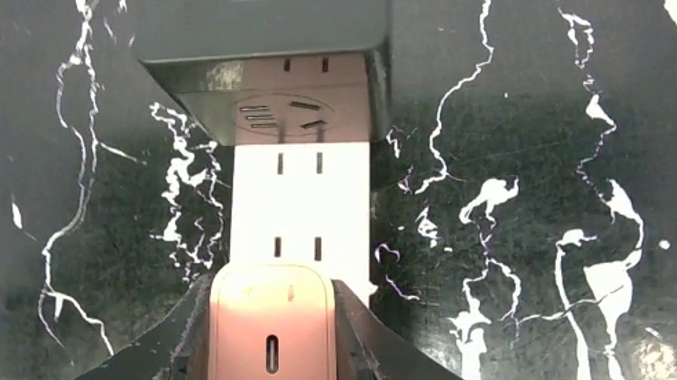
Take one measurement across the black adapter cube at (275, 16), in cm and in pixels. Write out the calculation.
Actual span ≈ 5.7 cm
Opposite edges: (138, 16), (389, 16)
Span in pixels = 389 - 138 = 251 px
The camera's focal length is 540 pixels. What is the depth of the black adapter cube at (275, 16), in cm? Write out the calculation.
Depth = focal length · actual span / span in pixels = 540 · 5.7 / 251 = 12.3 cm
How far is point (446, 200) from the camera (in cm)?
19.3
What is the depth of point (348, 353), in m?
0.100
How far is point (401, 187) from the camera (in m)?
0.196
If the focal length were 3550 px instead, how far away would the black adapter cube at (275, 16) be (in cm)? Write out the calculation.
Depth = focal length · actual span / span in pixels = 3550 · 5.7 / 251 = 80.6 cm
